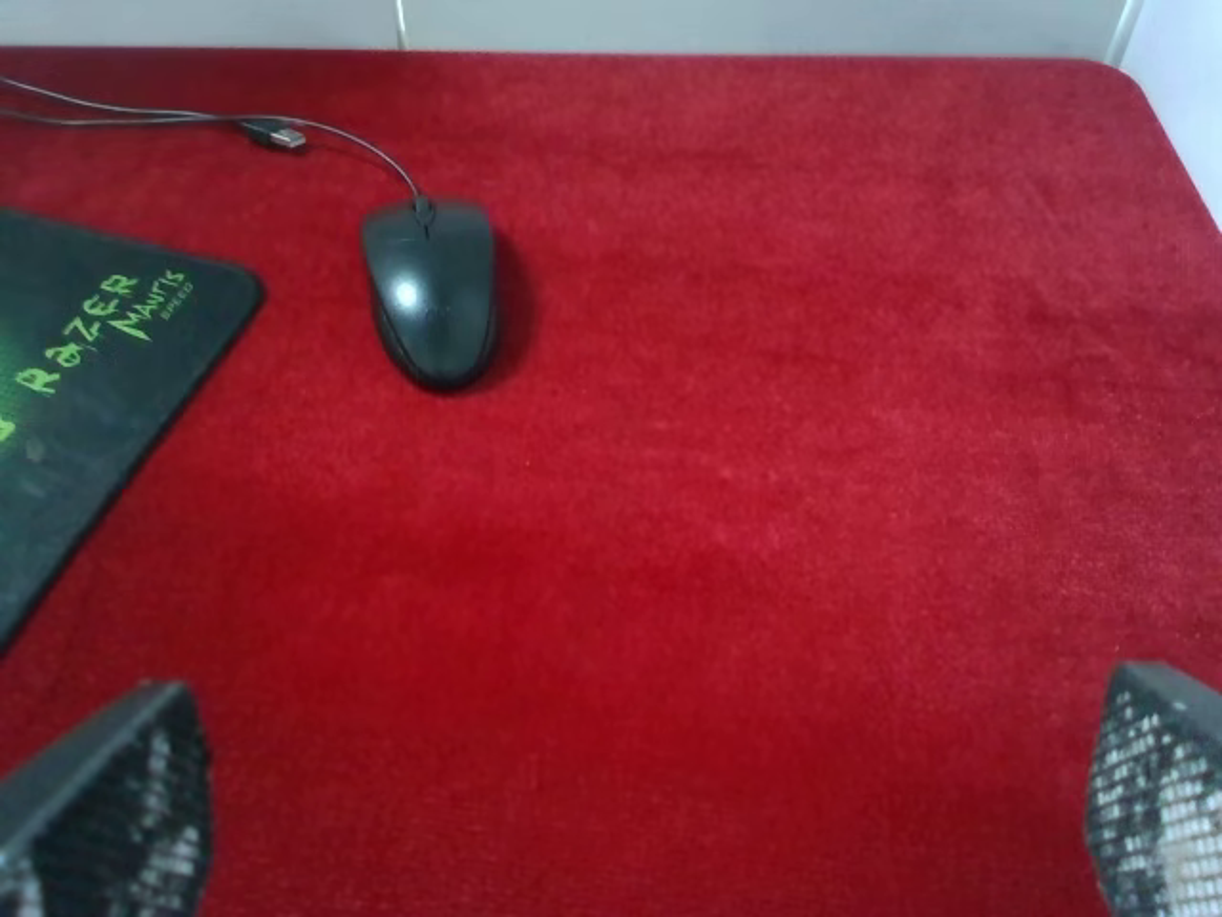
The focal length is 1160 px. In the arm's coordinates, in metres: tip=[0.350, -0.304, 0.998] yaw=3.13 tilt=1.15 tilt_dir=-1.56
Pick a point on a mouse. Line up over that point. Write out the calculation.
Mouse: pixel (430, 291)
Going straight down, the gripper lands: below the image
Error right in the image ≈ -0.076 m
Error up in the image ≈ 0.315 m
Image right, in the arm's axes = (cos(yaw), sin(yaw)) = (cos(3.13), sin(3.13)) = (-1.000, 0.012)
Image up, in the arm's axes = (-sin(yaw), cos(yaw)) = (-0.012, -1.000)
Move = error right × image right + error up × image up = -0.076 × (-1.000, 0.012) + 0.315 × (-0.012, -1.000) = (0.072, -0.316) m
Target = tip + move = (0.350, -0.304) + (0.072, -0.316) = (0.422, -0.620) m
Length of the move = √(0.072² + (-0.316)²) = 0.324 m
Lined up before moving (within 0.02 m)? 0.324 ≥ 0.02, so no
